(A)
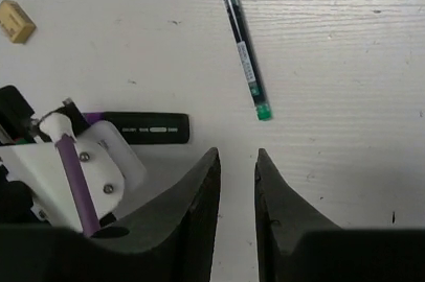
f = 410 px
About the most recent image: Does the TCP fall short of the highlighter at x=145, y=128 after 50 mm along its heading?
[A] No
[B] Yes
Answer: [B]
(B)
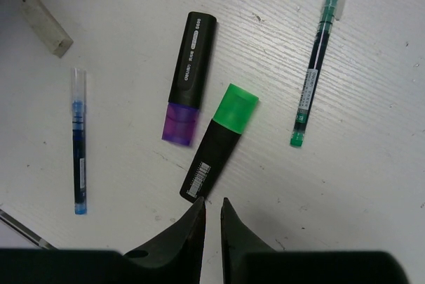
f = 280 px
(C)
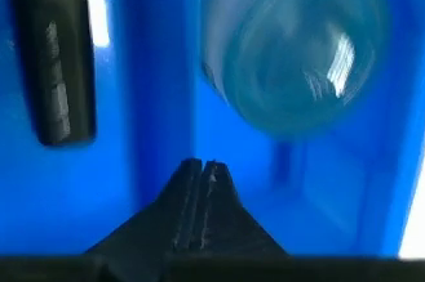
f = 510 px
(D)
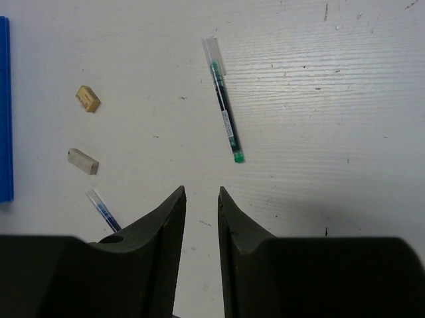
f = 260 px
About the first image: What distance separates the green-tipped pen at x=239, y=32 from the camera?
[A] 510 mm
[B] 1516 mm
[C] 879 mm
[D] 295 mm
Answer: [D]
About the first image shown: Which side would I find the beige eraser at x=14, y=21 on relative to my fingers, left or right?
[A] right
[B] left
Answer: [B]
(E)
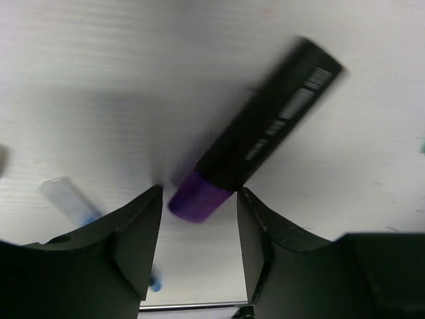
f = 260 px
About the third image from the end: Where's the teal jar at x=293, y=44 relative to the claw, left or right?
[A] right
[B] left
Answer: [A]
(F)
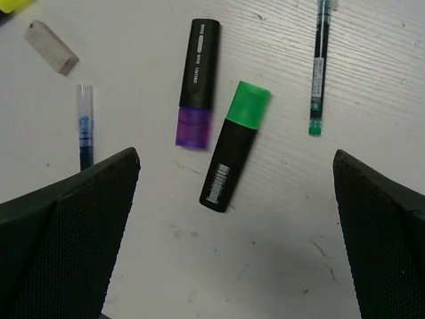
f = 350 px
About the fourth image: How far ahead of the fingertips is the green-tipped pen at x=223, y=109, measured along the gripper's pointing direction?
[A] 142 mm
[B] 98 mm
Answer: [A]
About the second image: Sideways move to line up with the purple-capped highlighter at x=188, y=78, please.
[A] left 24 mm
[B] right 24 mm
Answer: [A]
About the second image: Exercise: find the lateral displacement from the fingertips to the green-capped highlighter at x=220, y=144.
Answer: Right 3 mm
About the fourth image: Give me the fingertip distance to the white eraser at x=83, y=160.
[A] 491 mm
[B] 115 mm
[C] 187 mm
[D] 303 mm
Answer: [D]
